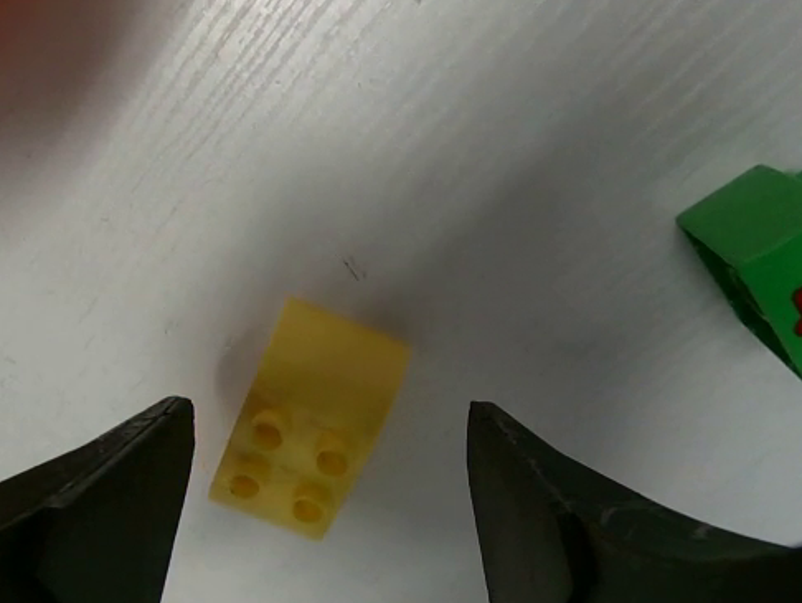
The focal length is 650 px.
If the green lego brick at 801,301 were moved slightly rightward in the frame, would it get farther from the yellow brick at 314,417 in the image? yes
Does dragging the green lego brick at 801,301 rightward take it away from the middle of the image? yes
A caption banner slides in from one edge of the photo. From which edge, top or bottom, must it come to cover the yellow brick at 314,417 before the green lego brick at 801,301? bottom
